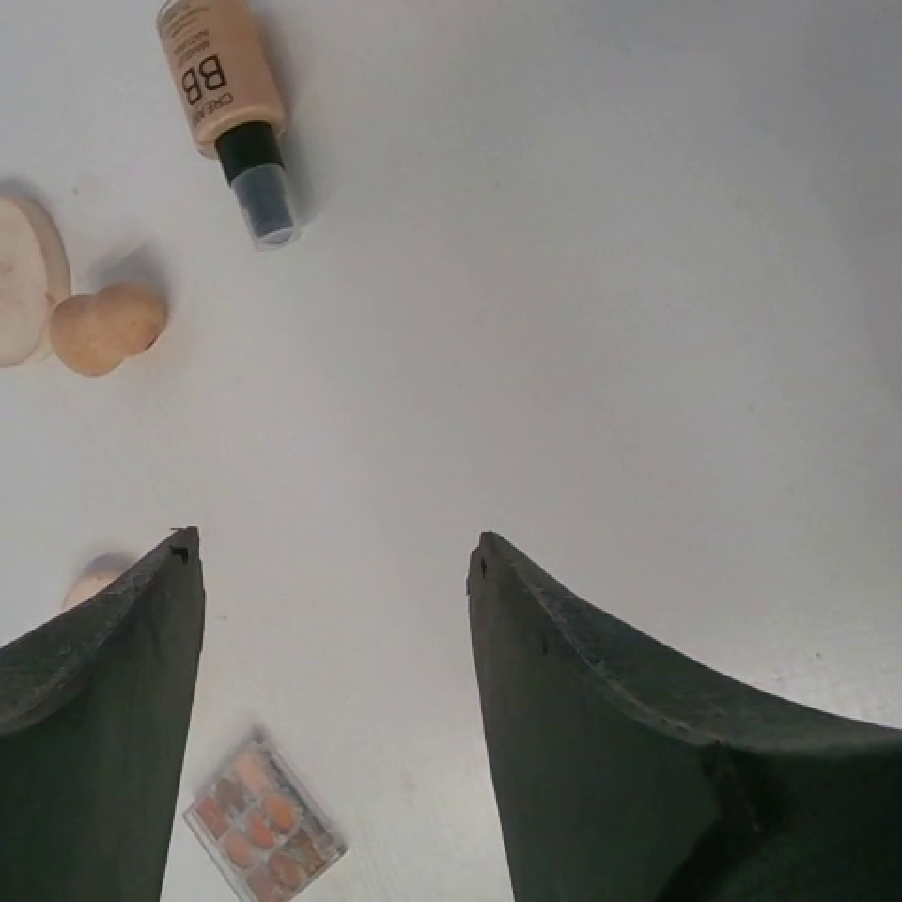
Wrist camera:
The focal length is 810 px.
To approach the tan bottle at (196, 36) from its side facing away from the gripper, should you come in from the left or right, in the camera's view?
Answer:
left
If a hook dragged the tan bottle at (196, 36) horizontally until it lined up with the picture's centre, would it move right or left?
Answer:
right
Sorting the image centre and the square peach-framed palette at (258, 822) by x descending, which comes first, the centre or the object?
Answer:
the centre
Pulling the square peach-framed palette toward the side edge of the photo it's farthest from: left or right?
Answer:
right
